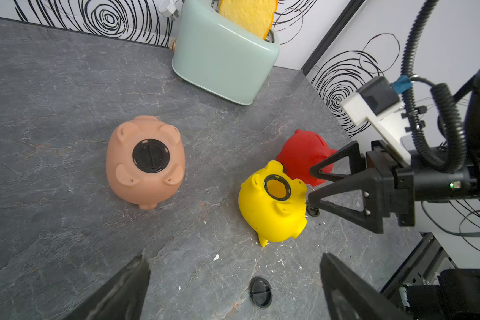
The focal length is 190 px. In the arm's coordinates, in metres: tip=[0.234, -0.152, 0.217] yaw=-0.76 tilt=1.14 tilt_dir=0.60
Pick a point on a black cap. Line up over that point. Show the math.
Black cap: pixel (150, 155)
Going straight down, the gripper lands at: (170, 285)
Offset right in the picture ≈ -0.063 m
Offset up in the picture ≈ 0.125 m
Picture right, in the arm's axes = (cos(yaw), sin(yaw)) = (cos(-0.76), sin(-0.76)) = (0.725, -0.689)
Picture up, in the arm's axes = (-sin(yaw), cos(yaw)) = (0.689, 0.725)
Move = offset right × picture right + offset up × picture up = -0.063 × (0.725, -0.689) + 0.125 × (0.689, 0.725) = (0.040, 0.134) m
Target = tip + move = (0.234, -0.152) + (0.040, 0.134) = (0.274, -0.018) m
Length of the move = √(0.040² + 0.134²) = 0.140 m
Already lined up (within 0.02 m)? 0.140 ≥ 0.02, so no
